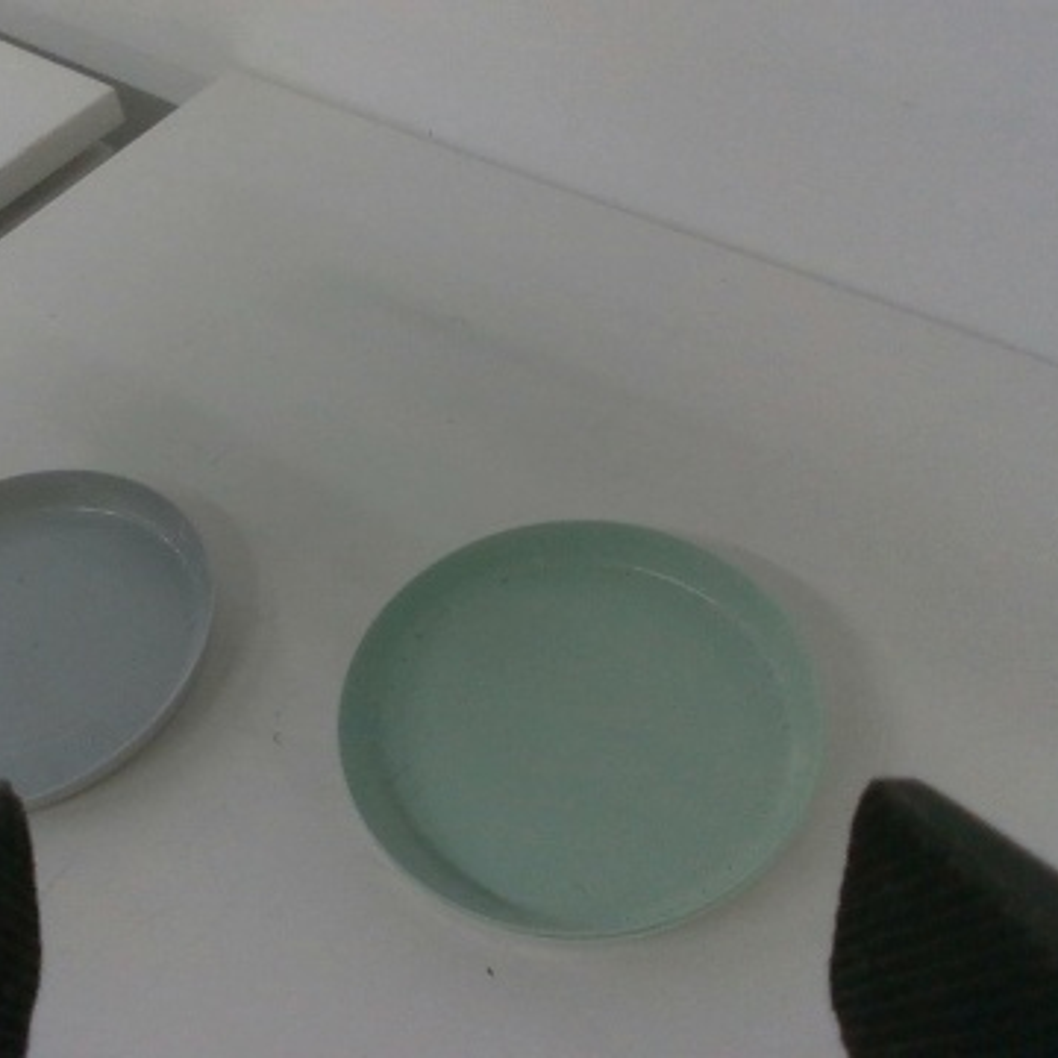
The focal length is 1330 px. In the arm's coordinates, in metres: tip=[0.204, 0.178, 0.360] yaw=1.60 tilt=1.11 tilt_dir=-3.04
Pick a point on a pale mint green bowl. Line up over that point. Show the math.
Pale mint green bowl: pixel (583, 721)
Where the gripper would land: below the image
Error right in the image ≈ 0.026 m
Error up in the image ≈ 0.245 m
Image right, in the arm's axes = (cos(yaw), sin(yaw)) = (cos(1.60), sin(1.60)) = (-0.029, 1.000)
Image up, in the arm's axes = (-sin(yaw), cos(yaw)) = (-1.000, -0.029)
Move = error right · image right + error up · image up = 0.026 · (-0.029, 1.000) + 0.245 · (-1.000, -0.029) = (-0.246, 0.019) m
Goal = tip + move = (0.204, 0.178) + (-0.246, 0.019) = (-0.042, 0.197) m
Distance to move = √((-0.246)² + 0.019²) = 0.247 m
Already lined up (within 0.02 m)? 0.247 ≥ 0.02, so no
